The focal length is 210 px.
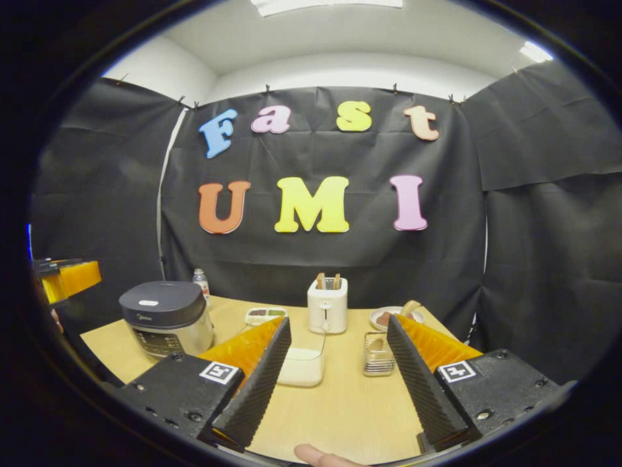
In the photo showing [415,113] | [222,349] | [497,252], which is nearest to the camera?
[222,349]

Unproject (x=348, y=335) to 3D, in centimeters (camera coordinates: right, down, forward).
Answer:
(11.2, 37.1, 59.1)

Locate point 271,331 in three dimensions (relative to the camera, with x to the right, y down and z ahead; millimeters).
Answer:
(-28, 72, 121)

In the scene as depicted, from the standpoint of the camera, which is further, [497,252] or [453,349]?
[497,252]

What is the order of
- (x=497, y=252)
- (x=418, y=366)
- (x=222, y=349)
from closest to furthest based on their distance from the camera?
(x=418, y=366) < (x=222, y=349) < (x=497, y=252)

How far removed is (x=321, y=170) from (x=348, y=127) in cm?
34.3

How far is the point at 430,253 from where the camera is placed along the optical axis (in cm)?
86.2

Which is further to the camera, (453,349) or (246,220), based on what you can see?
(246,220)

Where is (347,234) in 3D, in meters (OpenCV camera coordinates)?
(0.167, 0.005, 0.939)

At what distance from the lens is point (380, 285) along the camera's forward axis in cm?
89.6

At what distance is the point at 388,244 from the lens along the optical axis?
89.4cm

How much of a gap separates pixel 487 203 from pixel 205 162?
157.0 centimetres

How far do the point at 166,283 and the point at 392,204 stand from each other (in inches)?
38.14

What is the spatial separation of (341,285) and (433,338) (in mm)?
619

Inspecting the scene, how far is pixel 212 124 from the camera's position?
1.007 meters

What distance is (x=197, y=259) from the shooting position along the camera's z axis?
960 mm

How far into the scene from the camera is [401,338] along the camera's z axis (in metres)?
0.103

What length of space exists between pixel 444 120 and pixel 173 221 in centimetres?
171.2

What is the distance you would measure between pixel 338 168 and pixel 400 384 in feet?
3.312

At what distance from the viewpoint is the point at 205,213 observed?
97.7 centimetres

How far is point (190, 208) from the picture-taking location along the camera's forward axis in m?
0.977

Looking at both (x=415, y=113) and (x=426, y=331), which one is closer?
(x=426, y=331)

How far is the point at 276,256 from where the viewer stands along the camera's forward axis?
3.182ft
